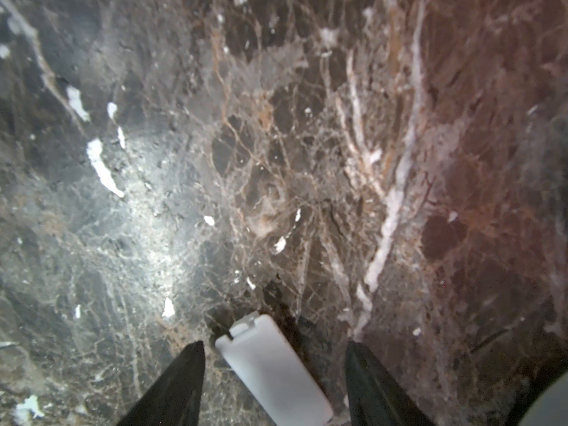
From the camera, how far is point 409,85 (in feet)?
0.275

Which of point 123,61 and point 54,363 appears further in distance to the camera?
point 54,363

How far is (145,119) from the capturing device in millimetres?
84

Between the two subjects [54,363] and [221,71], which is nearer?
[221,71]

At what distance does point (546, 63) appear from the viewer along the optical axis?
0.083 metres

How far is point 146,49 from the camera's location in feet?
0.264

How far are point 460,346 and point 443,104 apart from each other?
91 millimetres

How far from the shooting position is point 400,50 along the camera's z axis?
82 mm

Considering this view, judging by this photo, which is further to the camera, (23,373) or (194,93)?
(23,373)

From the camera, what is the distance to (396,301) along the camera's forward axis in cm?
9.8

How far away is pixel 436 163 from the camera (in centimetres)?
8.9

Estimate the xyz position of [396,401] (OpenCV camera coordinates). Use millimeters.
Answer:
(29, 47, 63)

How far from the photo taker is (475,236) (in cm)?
9.4

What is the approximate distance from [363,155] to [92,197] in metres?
0.103

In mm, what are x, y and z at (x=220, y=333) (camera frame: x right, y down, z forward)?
(-27, 49, 100)

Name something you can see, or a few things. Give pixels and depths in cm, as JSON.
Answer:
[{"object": "battery cover", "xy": [278, 376], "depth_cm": 9.5}]

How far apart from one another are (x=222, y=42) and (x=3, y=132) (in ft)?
0.285

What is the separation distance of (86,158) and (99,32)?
0.132 ft
